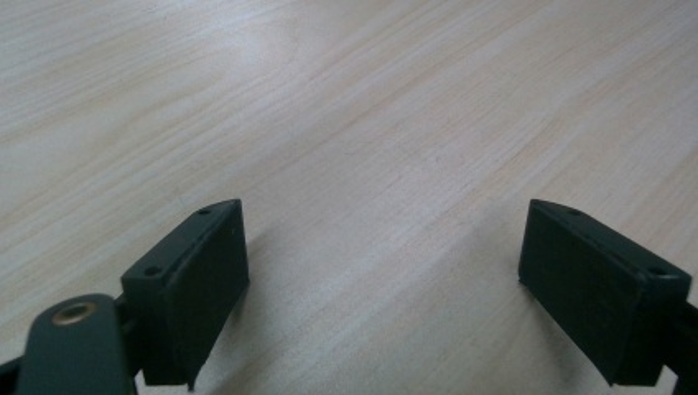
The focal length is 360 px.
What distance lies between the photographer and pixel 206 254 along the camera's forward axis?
0.072 meters

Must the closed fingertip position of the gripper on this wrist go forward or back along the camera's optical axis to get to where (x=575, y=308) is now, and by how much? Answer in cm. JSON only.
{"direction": "back", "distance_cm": 3.7}

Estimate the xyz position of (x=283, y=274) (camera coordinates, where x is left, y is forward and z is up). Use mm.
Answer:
(20, 110, -24)

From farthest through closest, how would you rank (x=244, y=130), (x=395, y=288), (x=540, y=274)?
(x=244, y=130) > (x=395, y=288) > (x=540, y=274)

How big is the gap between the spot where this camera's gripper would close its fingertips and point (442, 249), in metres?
0.022

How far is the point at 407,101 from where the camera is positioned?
144mm

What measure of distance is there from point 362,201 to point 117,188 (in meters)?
0.085

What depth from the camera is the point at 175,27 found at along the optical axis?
6.42 inches

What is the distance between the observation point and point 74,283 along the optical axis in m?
0.108

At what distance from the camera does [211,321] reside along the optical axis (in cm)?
7.4

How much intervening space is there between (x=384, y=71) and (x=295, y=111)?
0.138 ft

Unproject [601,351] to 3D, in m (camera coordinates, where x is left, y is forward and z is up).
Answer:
(-0.050, 0.070, -0.030)

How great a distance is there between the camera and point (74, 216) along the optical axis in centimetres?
11.8

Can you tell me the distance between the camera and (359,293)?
10.8 centimetres

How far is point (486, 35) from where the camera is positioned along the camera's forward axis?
16.3 cm

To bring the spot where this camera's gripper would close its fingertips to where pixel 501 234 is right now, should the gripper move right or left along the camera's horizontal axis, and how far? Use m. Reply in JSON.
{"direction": "right", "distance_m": 0.040}

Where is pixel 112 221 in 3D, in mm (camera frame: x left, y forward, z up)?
(78, 118, -8)

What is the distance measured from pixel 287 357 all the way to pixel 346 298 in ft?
0.076

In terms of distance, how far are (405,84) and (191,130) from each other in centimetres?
8.7

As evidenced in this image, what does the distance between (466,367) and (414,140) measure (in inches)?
3.06

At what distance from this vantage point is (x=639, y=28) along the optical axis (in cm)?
16.6

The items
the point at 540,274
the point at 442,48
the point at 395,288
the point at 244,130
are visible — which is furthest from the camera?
the point at 442,48

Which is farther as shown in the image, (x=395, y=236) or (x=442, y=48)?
(x=442, y=48)

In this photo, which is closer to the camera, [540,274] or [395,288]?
[540,274]

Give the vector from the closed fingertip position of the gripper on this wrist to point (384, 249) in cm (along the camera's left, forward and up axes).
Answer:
(-0.2, 0.1, -0.9)

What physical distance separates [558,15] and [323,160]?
0.454 feet
